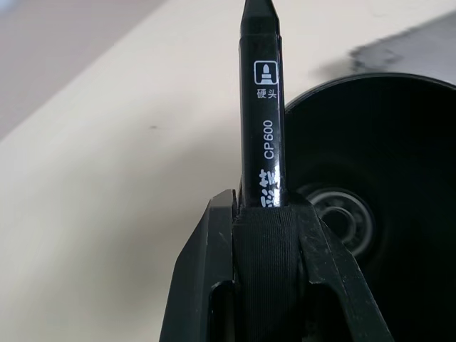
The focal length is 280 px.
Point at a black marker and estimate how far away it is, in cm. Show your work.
Location: (260, 45)
Opposite edges: (241, 103), (283, 103)
Size in pixels = 283 - 241 = 42 px
Physical size ≈ 1.2 cm
Depth = focal length * physical size / size in pixels = 280 * 1.2 / 42 = 8.0 cm
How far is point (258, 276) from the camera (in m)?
0.062
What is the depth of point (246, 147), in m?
0.077
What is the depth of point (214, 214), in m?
0.074
